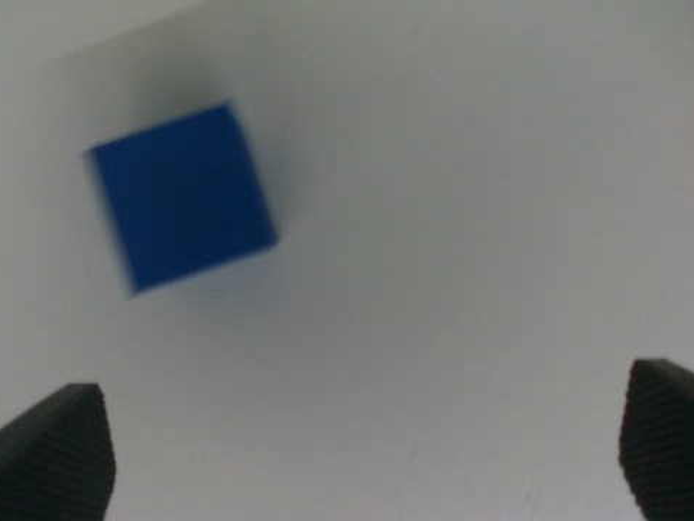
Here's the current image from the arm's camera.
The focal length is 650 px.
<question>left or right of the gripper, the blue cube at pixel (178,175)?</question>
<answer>left</answer>
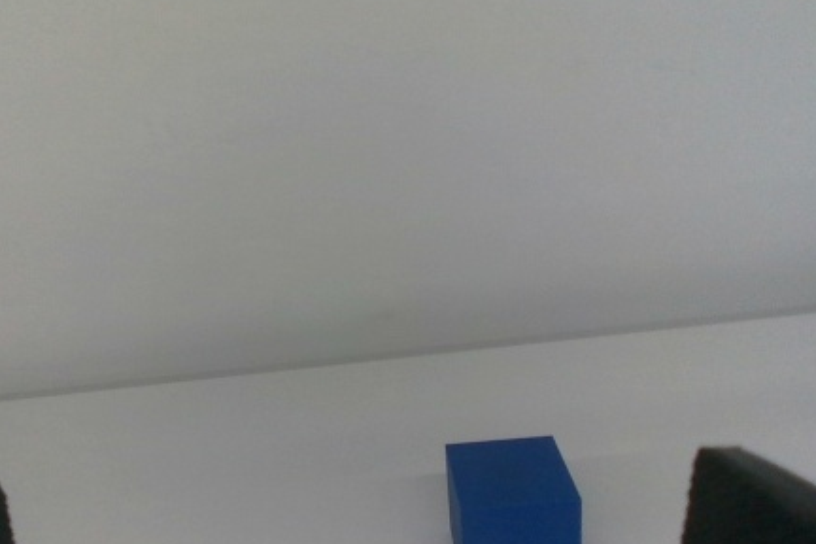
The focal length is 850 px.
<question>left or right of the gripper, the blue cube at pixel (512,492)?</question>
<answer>right</answer>
